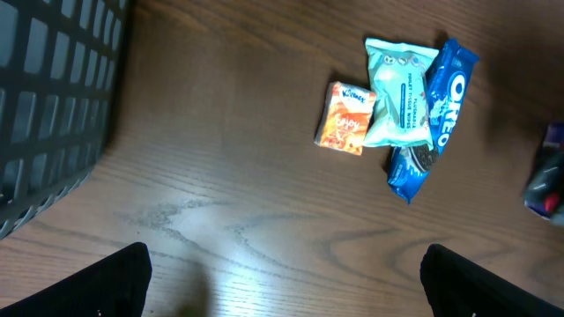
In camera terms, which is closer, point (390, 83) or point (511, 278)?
point (390, 83)

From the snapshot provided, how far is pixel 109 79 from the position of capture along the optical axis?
0.254 meters

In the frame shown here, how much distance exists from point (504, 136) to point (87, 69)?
478 mm

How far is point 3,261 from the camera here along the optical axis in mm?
301

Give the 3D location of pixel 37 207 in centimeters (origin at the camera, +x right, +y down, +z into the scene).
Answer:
(-15.4, 3.0, 17.7)

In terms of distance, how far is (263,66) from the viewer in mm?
320

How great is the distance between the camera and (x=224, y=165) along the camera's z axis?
0.328 metres

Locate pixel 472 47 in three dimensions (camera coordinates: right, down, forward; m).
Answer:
(0.240, -0.142, 0.361)

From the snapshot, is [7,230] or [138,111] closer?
[7,230]

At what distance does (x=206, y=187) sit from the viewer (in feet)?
1.074

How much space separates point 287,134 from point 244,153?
2.16 inches

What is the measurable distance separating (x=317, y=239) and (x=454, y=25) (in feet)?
1.040

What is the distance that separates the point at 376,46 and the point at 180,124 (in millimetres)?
237

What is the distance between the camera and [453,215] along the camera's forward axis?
1.274 ft

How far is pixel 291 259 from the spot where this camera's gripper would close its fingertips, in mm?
277

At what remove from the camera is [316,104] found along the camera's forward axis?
336 millimetres

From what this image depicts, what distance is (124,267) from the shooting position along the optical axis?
8.4 cm

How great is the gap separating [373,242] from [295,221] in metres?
0.109

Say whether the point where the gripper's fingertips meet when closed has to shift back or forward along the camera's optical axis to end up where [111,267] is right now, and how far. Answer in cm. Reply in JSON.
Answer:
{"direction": "back", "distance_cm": 1.7}

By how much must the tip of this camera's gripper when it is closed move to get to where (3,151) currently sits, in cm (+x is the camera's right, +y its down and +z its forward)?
(-13.1, -3.7, 3.8)

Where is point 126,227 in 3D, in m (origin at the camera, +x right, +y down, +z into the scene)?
(-0.177, 0.077, 0.318)

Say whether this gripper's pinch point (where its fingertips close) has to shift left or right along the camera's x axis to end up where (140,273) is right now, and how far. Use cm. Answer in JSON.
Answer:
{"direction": "left", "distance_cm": 4.7}

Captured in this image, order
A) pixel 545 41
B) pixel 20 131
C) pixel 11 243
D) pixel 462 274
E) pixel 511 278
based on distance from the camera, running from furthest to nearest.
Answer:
pixel 511 278 → pixel 545 41 → pixel 11 243 → pixel 20 131 → pixel 462 274

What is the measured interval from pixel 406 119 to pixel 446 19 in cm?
14.9

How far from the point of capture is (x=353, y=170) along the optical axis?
35.5 cm

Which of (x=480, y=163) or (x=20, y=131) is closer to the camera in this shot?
(x=20, y=131)

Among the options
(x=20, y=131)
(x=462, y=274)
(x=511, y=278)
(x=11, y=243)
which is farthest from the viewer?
(x=511, y=278)
